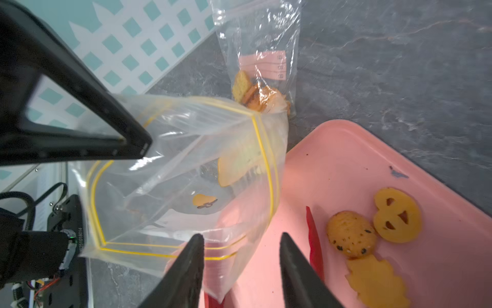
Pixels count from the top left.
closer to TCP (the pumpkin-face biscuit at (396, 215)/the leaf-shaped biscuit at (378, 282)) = The leaf-shaped biscuit.
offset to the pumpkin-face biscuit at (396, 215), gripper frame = Right 151 mm; down 43 mm; forward 63 mm.
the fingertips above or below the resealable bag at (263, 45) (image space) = Below.
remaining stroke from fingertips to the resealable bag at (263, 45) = 210 mm.
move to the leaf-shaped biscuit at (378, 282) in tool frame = Right 117 mm; down 75 mm; forward 24 mm.
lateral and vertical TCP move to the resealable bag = Right 27 mm; up 101 mm.
